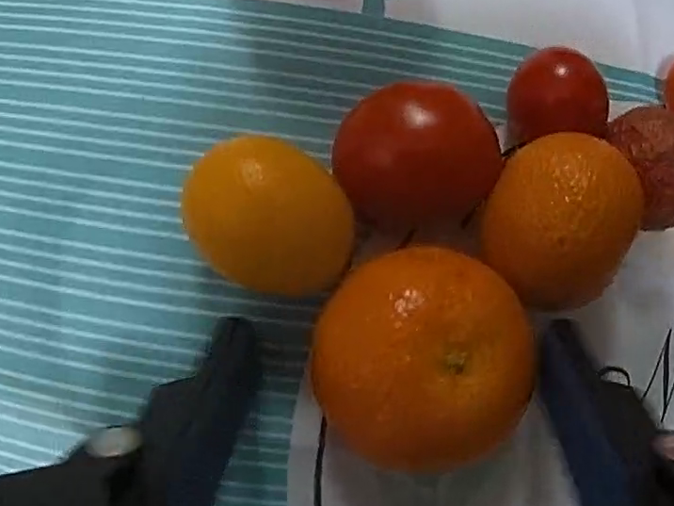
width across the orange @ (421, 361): 1.6 in.
